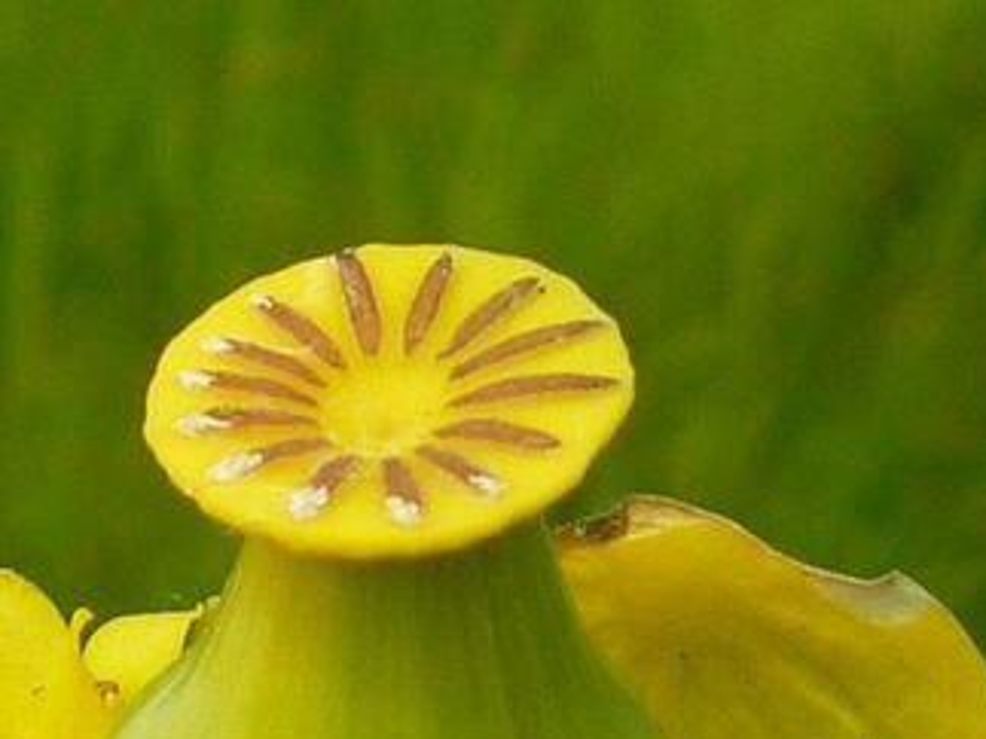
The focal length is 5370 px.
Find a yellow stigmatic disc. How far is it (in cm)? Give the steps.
Position in the image: (386, 398)
Opposite edges: (148, 429), (630, 374)
Apparent size = sqrt((630 - 148)**2 + (429 - 374)**2) = 485 px
True size ~ 1.2 cm
Depth = focal length * true size / apparent size = 5370 * 1.2 / 485 = 13.3 cm
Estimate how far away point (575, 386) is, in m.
0.135
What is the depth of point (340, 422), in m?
0.135
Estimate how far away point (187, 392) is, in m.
0.136
